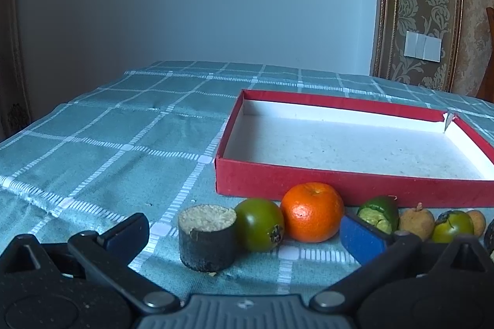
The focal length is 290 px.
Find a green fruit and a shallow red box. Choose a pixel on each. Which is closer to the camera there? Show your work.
Green fruit: pixel (259, 223), depth: about 16.9 cm
Shallow red box: pixel (351, 184), depth: about 20.7 cm
Compare the depths: 16.9 < 20.7
Closer: green fruit
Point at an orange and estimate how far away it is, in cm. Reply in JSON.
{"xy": [312, 212], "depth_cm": 17.6}
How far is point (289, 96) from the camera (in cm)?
37.9
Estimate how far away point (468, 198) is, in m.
0.204
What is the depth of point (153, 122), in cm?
36.0
